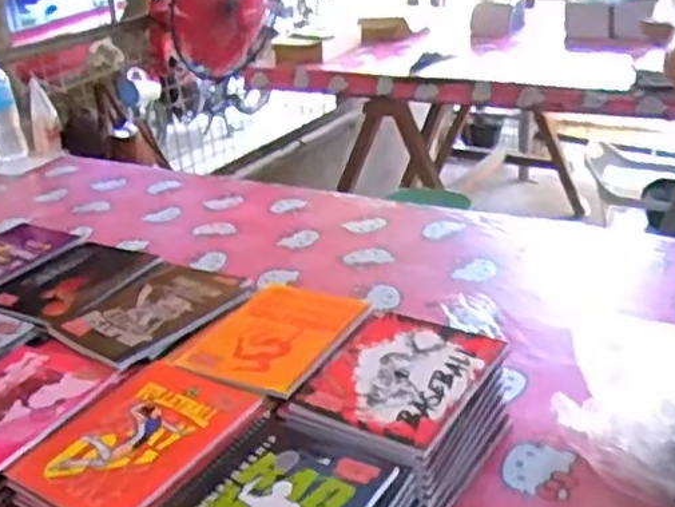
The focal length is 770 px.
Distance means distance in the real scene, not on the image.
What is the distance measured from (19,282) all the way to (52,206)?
590 mm

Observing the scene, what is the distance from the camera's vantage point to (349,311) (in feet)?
2.974

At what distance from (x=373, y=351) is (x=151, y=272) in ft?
1.196

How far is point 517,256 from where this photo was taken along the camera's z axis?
1.207 metres

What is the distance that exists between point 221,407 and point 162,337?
16.2cm

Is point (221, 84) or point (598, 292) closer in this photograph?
point (598, 292)

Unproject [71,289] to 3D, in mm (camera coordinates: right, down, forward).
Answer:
(-354, 48, 1013)

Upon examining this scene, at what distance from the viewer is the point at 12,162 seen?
1873 mm

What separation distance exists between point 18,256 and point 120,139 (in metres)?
1.108

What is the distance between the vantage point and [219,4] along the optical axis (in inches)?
82.13

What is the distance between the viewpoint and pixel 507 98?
7.311 feet

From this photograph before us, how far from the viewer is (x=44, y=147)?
1.977m

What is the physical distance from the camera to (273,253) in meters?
1.316

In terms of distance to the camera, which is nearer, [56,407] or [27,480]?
[27,480]

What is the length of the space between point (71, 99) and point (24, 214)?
728 millimetres

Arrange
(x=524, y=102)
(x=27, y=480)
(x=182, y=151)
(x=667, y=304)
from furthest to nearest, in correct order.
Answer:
(x=182, y=151)
(x=524, y=102)
(x=667, y=304)
(x=27, y=480)

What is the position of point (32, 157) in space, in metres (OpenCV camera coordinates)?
(-0.777, -0.245, 1.942)

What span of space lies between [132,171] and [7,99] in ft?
1.241

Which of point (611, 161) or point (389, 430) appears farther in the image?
point (611, 161)

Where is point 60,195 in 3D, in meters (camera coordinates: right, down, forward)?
(-0.581, -0.121, 1.600)

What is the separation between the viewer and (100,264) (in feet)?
3.441

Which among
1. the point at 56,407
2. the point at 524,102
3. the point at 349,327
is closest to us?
the point at 56,407

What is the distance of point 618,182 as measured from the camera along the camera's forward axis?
269.9 centimetres
